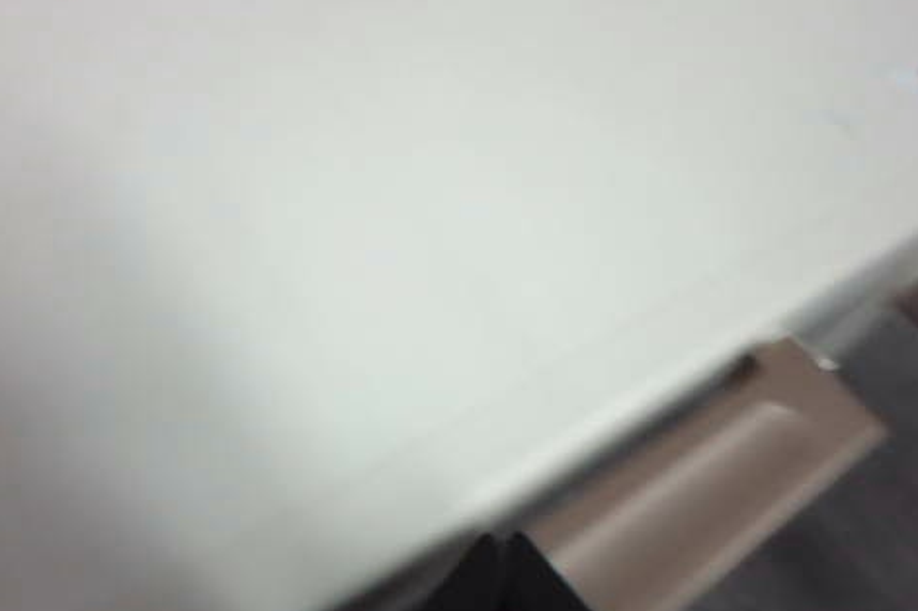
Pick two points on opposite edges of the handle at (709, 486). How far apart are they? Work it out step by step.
True size ≈ 2.4 cm
Opposite edges: (662, 431), (759, 544)
Size in the image = √((759 - 662)² + (544 - 431)²) = 149 px
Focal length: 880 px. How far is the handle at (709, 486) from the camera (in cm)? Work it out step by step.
Distance = focal length · true size / size in the image = 880 · 2.4 / 149 = 14.2 cm
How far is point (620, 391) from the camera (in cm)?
14.3
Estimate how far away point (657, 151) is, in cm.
17.7
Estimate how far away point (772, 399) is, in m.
0.166
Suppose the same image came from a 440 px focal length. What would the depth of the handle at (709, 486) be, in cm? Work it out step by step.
Distance = focal length · true size / size in the image = 440 · 2.4 / 149 = 7.1 cm
